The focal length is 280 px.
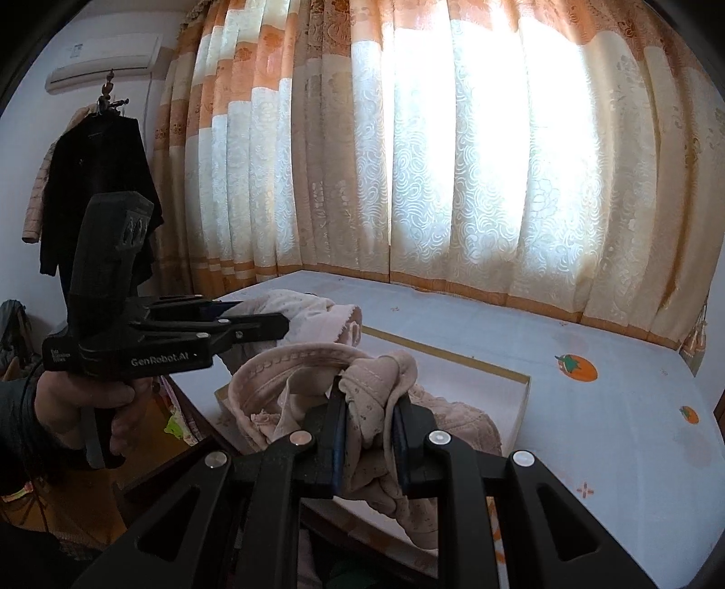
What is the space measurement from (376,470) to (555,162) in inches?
22.99

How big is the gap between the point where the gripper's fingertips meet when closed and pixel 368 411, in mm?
37

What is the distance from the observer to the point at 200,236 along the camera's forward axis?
1189mm

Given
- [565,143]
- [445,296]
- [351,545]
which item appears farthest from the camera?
[445,296]

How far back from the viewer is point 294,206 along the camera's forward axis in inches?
31.88

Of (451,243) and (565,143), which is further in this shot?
(451,243)

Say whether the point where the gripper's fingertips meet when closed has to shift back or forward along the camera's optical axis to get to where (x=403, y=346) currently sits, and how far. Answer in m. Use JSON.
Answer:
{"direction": "forward", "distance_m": 0.276}

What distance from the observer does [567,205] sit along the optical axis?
41.3 cm

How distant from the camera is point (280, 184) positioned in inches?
31.15

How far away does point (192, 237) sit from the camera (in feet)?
4.069

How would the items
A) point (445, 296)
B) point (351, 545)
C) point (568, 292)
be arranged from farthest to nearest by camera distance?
point (445, 296)
point (568, 292)
point (351, 545)

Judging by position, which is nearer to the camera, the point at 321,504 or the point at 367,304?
the point at 321,504

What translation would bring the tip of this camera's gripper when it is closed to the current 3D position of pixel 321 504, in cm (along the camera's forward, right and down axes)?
(5.9, -3.9, 12.2)

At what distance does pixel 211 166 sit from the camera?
3.139ft

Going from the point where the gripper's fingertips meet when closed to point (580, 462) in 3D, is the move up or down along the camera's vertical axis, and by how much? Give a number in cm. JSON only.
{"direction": "down", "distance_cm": 11.7}

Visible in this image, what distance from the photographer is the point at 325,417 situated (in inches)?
3.40

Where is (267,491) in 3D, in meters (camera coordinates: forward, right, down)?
(0.054, -0.024, 0.043)

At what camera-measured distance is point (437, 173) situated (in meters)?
0.545

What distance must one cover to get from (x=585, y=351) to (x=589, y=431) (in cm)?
21.5

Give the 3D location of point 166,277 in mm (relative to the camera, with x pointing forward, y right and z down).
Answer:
(1360, -1218, -209)

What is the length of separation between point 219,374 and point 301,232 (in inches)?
23.21

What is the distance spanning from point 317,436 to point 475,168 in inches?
22.93

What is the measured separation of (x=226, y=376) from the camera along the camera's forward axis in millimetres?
357

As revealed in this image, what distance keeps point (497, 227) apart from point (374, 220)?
0.995ft

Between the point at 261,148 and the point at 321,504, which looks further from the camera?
the point at 261,148

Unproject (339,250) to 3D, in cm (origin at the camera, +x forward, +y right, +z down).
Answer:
(78.9, -8.0, -17.8)

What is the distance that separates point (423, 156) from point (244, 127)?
0.682 m
